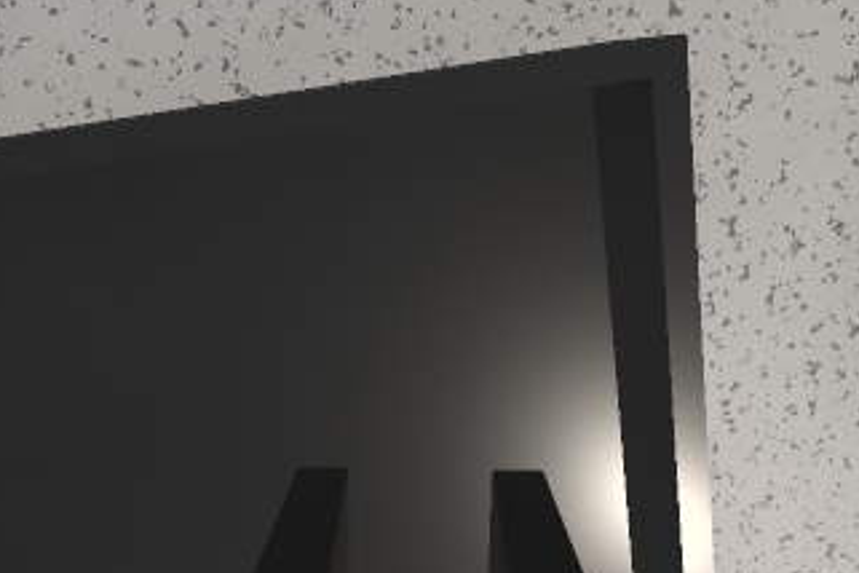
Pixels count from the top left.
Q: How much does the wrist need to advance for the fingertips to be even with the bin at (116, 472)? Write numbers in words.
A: nine centimetres
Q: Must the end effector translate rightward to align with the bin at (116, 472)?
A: nope
